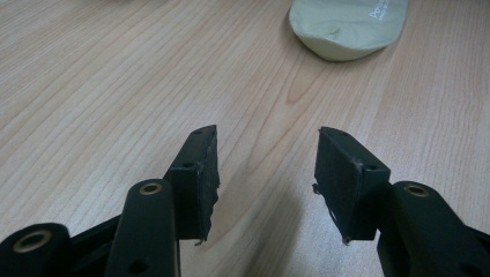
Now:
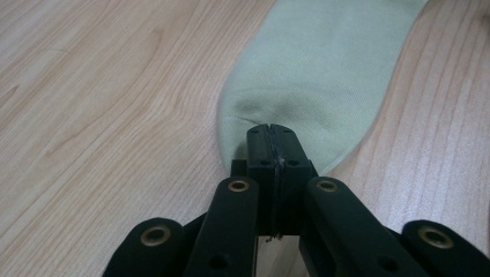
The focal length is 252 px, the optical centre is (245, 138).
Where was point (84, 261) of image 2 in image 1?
[64, 10]
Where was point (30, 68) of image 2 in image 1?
out of view
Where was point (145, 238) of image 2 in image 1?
on the gripper
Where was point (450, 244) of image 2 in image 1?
on the gripper
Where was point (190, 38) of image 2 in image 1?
out of view
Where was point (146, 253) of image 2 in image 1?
on the gripper
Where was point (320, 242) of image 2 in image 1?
on the gripper
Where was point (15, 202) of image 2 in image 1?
out of view
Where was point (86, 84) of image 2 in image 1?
out of view
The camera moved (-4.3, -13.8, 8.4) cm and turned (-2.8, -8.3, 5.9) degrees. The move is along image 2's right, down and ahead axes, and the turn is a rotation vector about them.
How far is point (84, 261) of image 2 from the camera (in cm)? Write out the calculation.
Same point in image 1: (64, 10)
Lens distortion: small
Corrected for the turn = (64, 10) rotated by (2.8, 8.3, -5.9) degrees = (100, 23)
Disparity in y = 23 - 261 = -238 px
Pixels from centre = 23 - 138 = -115 px
Depth = (focal length * move down - pixels from centre * move ahead) / disparity = (252 * (-13.8) - (-115) * 8.4) / (-238) = (-3477.6 - (-966)) / (-238) = -2511.6 / (-238) = 10.6 cm
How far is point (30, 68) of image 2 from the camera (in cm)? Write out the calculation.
Same point in image 1: out of view, so can't triangulate
Depth: about 16.3 cm
